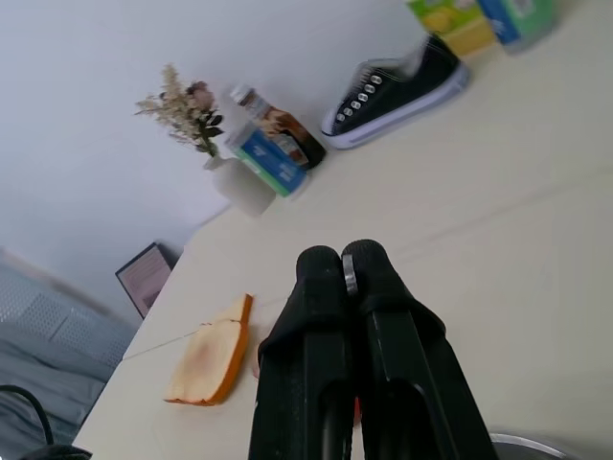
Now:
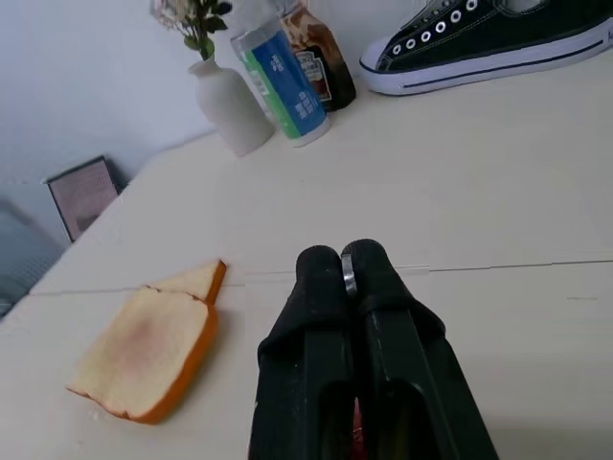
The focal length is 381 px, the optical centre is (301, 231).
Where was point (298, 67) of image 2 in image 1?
[275, 147]
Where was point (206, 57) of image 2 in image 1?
[213, 155]
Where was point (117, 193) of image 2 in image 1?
[170, 269]
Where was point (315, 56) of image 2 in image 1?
[287, 135]
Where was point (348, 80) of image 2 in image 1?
[315, 144]
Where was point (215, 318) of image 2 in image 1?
[246, 330]
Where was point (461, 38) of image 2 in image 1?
[378, 101]
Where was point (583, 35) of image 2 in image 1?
[447, 85]
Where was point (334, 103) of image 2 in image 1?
[311, 163]
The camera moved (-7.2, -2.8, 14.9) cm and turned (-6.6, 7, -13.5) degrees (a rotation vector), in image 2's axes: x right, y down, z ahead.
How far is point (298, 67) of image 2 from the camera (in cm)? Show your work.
Match in image 1: (275, 147)
Lens distortion: small
With the camera's turn undone = (275, 147) rotated by (6.6, -7, 13.5) degrees = (253, 89)
Parallax in x = 253 - 298 = -45 px
Pixels from centre = 253 - 301 = -48 px
Depth = (focal length · move right - pixels from centre · move ahead) / parallax = (381 · (-7.2) - (-48) · 14.9) / (-45) = (-2743.2 - (-715.2)) / (-45) = -2028 / (-45) = 45.1 cm
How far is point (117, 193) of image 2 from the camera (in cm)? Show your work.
Match in image 1: (170, 269)
Lens distortion: small
With the camera's turn undone = (170, 269) rotated by (6.6, -7, 13.5) degrees = (115, 187)
Parallax in y = 187 - 193 = -6 px, too small to triangulate
Depth ≈ 95.4 cm
